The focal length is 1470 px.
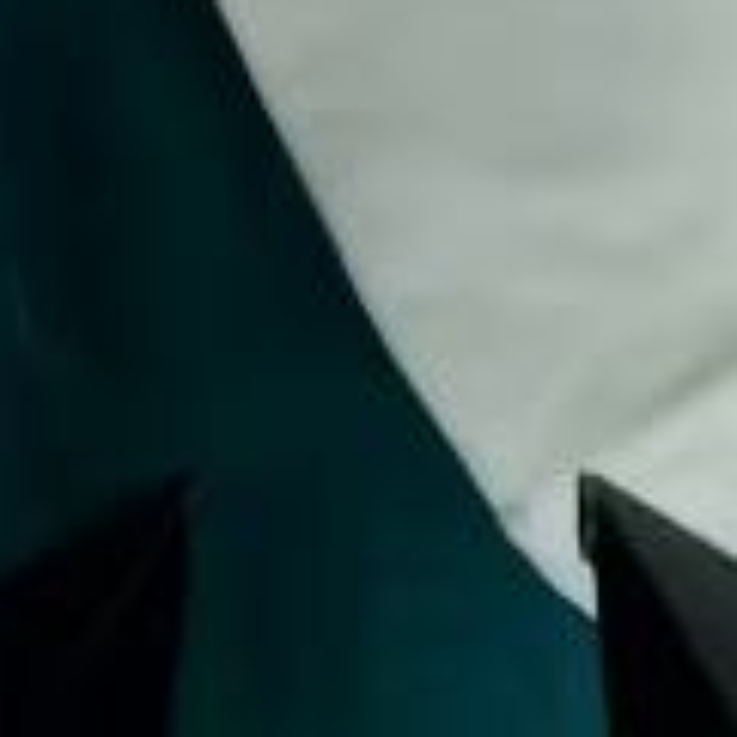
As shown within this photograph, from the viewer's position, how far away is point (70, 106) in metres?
0.219

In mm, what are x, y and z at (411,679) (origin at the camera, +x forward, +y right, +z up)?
(286, 8, -60)

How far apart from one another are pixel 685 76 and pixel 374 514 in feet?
0.311

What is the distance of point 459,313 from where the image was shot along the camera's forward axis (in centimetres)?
25.1

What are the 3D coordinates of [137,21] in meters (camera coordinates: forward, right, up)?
(0.215, -0.034, 0.051)

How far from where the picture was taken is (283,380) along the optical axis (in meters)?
0.249

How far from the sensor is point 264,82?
0.734ft

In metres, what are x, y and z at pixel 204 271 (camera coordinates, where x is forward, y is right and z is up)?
(0.236, -0.026, 0.016)

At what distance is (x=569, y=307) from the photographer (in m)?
0.256

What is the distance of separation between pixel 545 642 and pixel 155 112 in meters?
0.133

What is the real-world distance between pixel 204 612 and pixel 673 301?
0.332ft

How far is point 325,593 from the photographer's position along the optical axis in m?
0.273

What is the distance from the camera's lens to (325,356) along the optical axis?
249 millimetres

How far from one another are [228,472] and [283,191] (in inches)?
2.04

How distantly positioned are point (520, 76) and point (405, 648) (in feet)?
0.372

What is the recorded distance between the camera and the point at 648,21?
0.233m

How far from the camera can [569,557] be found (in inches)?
11.07
